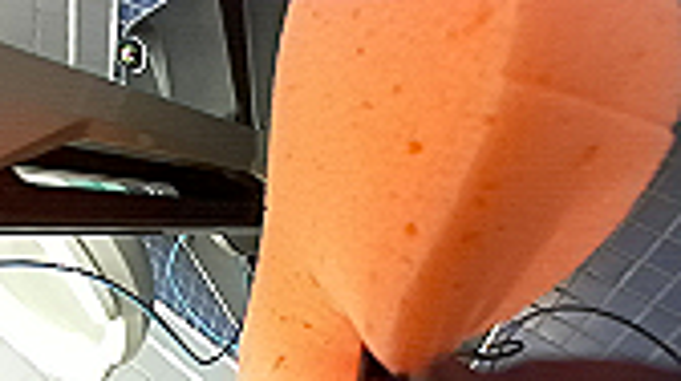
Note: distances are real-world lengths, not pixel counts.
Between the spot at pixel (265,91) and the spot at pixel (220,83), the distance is 6.1cm.
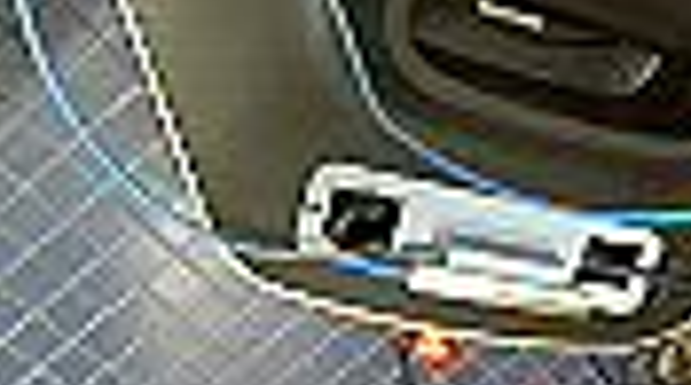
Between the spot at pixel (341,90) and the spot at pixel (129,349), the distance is 52.8cm.
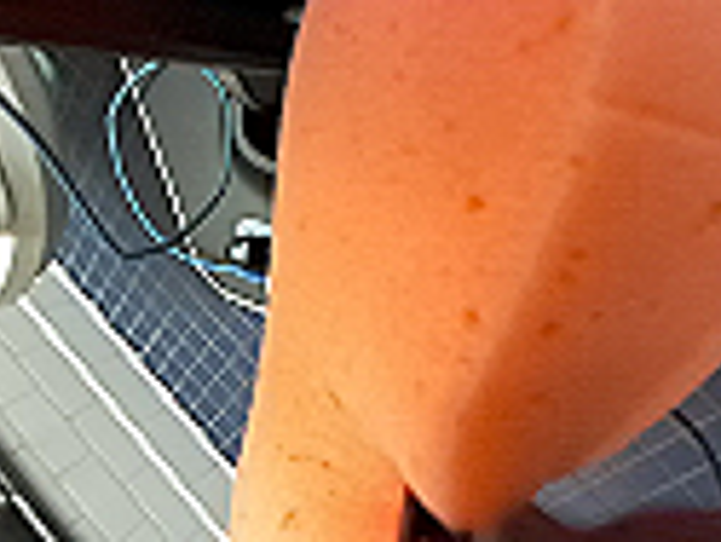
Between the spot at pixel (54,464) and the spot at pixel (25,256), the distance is 54.0cm.
